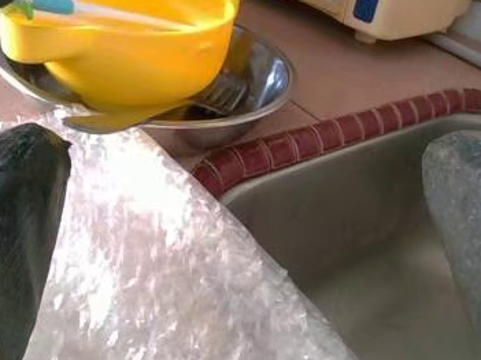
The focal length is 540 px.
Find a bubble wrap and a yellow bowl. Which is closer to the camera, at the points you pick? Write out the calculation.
Bubble wrap: pixel (177, 346), depth ≈ 14.0 cm
Yellow bowl: pixel (126, 66), depth ≈ 25.2 cm
Compare the depths: 14.0 < 25.2
Closer to the camera: bubble wrap
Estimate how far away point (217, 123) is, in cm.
24.6
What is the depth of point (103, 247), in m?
0.17
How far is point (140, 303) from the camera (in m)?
0.15
